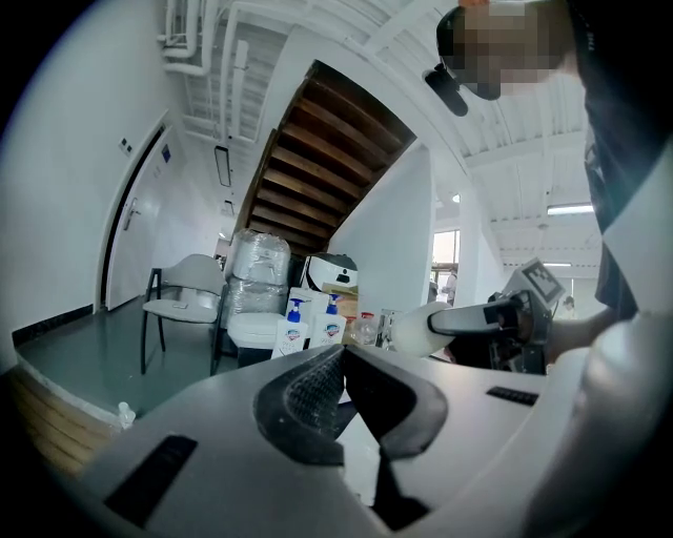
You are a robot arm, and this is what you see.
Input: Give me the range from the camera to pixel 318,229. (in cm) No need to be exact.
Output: About 241 cm.
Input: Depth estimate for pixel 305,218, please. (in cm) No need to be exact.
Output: About 226 cm.
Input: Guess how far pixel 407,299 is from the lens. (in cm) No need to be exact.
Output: About 129 cm.
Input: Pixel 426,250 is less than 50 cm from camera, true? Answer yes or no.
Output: No.
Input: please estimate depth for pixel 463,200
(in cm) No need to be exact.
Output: About 170 cm.
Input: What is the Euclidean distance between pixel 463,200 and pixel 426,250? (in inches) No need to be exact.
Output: About 50 in.
